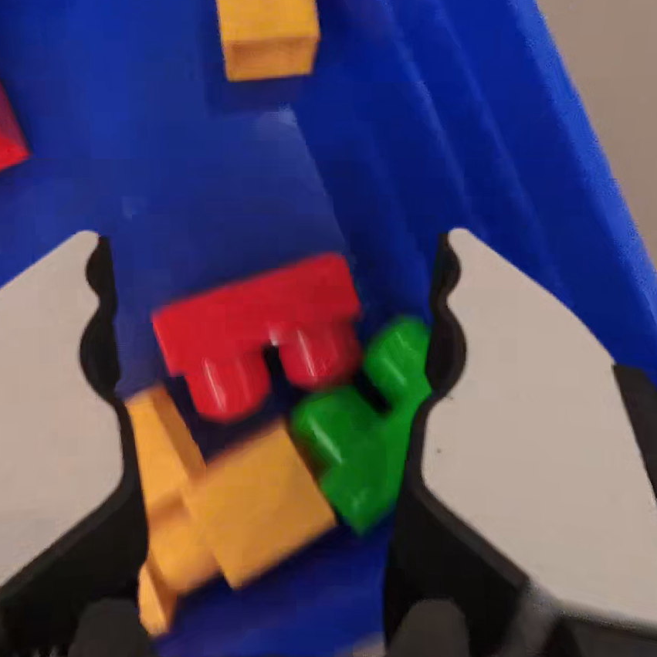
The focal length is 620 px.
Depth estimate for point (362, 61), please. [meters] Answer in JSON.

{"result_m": 0.205}

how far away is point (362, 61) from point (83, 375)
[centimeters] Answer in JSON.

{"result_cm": 16.1}

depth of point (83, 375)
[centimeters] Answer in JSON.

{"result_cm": 8.5}

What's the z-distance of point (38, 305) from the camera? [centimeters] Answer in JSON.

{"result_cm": 9.6}

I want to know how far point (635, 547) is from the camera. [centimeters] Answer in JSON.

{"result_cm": 7.0}

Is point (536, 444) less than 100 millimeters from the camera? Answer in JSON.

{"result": true}

